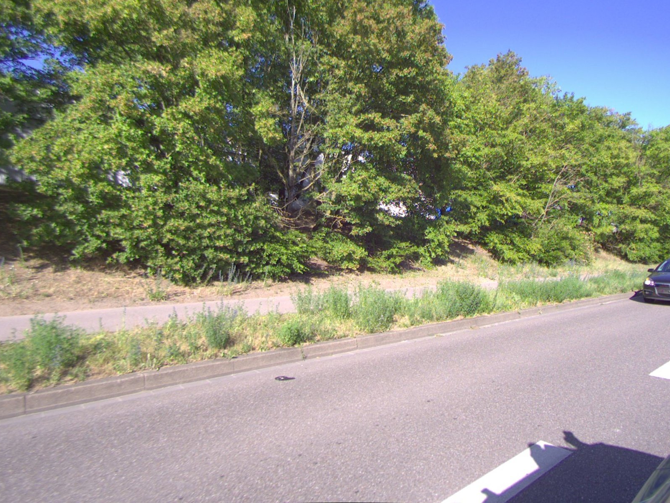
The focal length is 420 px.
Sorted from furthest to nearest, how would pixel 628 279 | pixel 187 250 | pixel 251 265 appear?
pixel 628 279 → pixel 251 265 → pixel 187 250

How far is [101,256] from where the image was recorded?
10.0 metres

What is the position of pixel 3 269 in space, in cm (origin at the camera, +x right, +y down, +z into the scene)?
(-633, 33, 820)

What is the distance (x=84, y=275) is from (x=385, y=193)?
807cm

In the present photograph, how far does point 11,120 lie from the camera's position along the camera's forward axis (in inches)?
331

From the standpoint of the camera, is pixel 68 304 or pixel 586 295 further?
pixel 586 295

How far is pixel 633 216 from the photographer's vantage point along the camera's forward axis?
29.9 m

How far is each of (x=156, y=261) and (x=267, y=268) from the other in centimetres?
253

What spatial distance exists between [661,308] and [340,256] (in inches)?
355

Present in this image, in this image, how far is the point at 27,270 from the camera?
8658 mm

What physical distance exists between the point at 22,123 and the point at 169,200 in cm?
351

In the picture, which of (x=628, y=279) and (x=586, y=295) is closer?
(x=586, y=295)

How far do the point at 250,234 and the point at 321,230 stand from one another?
3767 mm

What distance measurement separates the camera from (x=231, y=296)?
9.62 metres

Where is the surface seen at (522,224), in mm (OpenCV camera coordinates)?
(11090, -1524, 24092)

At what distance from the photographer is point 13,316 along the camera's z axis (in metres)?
6.93

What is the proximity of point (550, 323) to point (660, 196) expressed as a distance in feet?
97.0

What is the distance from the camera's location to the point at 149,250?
9.45m

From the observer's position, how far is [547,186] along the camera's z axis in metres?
23.0

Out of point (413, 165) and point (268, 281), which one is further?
point (413, 165)

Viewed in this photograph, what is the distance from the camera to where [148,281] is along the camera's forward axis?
9.53 m

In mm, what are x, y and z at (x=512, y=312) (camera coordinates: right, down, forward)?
(4017, 1322, 9263)

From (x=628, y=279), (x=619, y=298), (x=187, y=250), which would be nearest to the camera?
(x=187, y=250)
